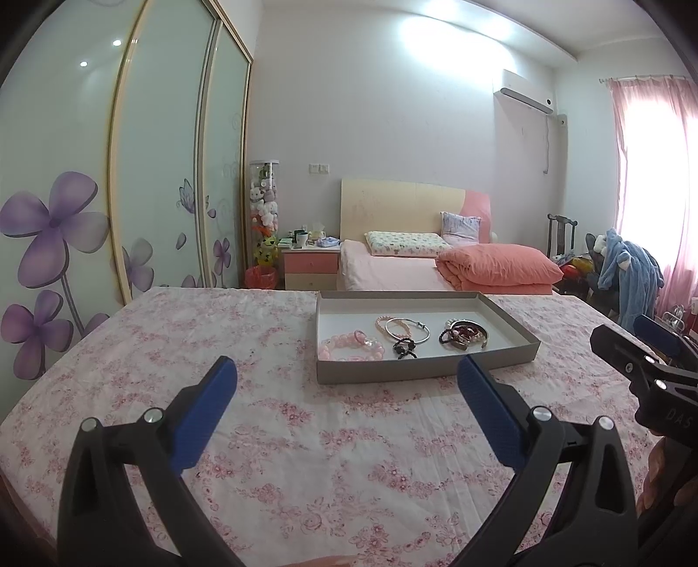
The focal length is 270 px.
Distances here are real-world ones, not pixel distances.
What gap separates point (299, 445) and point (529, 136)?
3.370m

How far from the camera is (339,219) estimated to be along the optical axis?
2.363 meters

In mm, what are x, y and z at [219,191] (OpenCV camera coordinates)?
(-920, -668, 1683)

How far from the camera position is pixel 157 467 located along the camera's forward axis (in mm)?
42

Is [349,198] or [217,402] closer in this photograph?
[217,402]

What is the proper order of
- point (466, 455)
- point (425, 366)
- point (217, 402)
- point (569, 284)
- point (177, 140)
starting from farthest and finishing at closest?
point (569, 284) > point (177, 140) > point (425, 366) > point (466, 455) > point (217, 402)

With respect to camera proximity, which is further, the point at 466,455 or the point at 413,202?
the point at 413,202

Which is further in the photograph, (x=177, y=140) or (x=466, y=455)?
(x=177, y=140)

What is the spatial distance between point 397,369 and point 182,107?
1580 mm

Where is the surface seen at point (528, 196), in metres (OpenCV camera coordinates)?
(2.020, -0.991, 2.388)

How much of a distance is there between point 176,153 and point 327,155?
138.5cm

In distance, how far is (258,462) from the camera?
0.187 m

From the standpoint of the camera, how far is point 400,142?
7.087ft

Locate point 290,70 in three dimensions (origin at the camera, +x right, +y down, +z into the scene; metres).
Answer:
(-0.526, -1.960, 1.839)

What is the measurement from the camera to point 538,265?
4.131 ft

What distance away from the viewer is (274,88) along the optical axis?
74.52 inches

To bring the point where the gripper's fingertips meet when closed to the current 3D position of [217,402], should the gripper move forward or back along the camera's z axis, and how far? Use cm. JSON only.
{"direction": "back", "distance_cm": 4.6}

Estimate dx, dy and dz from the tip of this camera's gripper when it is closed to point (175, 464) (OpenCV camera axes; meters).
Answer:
(-0.049, 0.017, -0.079)

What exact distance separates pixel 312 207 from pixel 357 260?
0.786 meters

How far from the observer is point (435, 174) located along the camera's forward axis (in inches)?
89.72

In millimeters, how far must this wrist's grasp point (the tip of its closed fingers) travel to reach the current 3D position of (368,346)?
246

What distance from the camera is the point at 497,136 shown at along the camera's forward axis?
2.157m

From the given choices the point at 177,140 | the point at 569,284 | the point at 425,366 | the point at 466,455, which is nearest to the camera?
the point at 466,455

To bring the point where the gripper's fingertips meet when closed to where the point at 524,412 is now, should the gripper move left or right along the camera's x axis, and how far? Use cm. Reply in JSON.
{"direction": "right", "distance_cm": 5.6}

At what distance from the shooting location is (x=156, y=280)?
1.026 metres

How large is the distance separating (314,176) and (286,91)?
2.903 feet

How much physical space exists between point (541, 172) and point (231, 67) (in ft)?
10.729
